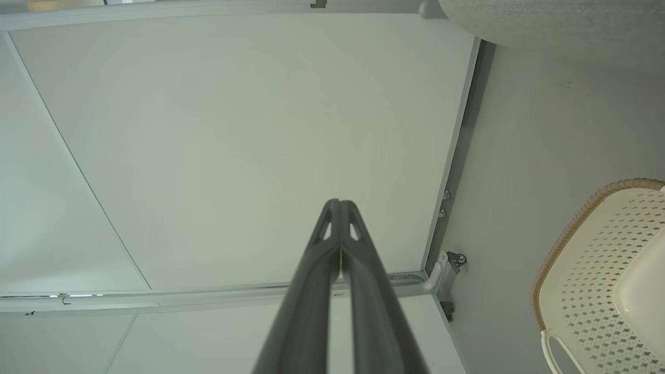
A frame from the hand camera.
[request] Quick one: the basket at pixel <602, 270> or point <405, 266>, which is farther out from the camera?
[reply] point <405, 266>
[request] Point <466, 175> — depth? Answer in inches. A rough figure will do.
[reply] 34
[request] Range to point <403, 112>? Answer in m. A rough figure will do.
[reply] 0.75
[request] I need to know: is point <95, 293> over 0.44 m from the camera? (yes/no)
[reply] Yes.
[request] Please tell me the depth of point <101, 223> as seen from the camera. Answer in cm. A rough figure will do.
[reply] 87
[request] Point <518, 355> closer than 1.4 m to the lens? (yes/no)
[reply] Yes.
